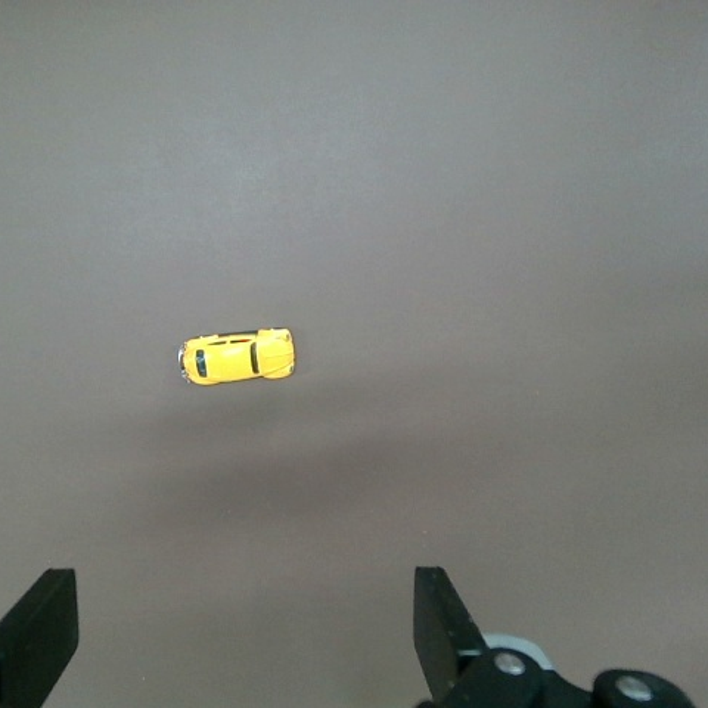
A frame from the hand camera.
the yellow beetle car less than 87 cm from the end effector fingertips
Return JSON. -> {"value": true}
